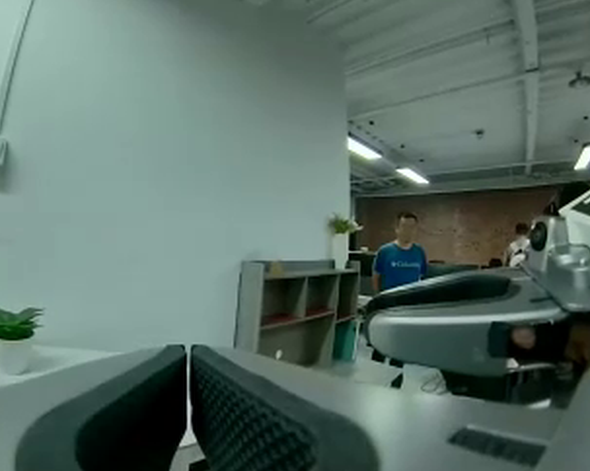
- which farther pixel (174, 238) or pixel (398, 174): Pixel (398, 174).
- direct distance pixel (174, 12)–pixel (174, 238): 37.9 inches.
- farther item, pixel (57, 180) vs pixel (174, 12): Pixel (174, 12).
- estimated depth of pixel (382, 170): 184.5 inches.
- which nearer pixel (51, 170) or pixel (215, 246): Pixel (51, 170).
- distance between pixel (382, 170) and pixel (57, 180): 180.8 inches.
